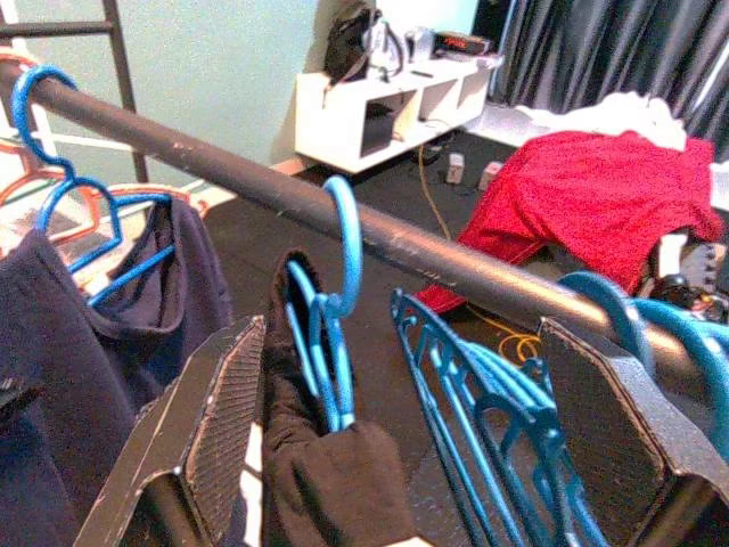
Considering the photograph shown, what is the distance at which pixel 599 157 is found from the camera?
50.56 inches

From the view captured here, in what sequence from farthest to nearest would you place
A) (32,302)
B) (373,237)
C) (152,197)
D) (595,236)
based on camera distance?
(595,236) → (152,197) → (32,302) → (373,237)

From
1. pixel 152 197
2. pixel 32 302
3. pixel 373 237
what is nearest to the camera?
pixel 373 237

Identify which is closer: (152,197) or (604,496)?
(604,496)

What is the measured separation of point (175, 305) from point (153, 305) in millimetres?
16

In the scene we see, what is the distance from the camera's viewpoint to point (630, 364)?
0.084 m

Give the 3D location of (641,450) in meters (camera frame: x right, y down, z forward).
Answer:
(0.042, 0.027, 0.071)

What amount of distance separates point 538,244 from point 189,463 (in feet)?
3.795

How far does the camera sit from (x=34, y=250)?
243 millimetres

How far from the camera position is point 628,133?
1.414 metres

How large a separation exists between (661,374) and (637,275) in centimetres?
102.6

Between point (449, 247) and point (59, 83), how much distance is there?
240 mm

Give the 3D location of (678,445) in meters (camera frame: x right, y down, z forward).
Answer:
(0.046, 0.025, 0.069)

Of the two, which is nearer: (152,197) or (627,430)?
(627,430)

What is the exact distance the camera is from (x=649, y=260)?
1.028m

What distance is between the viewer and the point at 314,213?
179 millimetres

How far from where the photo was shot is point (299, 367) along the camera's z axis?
255mm

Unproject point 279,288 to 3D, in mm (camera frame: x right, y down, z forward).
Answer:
(-51, 11, 283)

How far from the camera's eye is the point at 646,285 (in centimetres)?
103.2

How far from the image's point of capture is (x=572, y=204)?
1133 millimetres

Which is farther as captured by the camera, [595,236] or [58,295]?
[595,236]

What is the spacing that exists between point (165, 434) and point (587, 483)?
0.249 feet
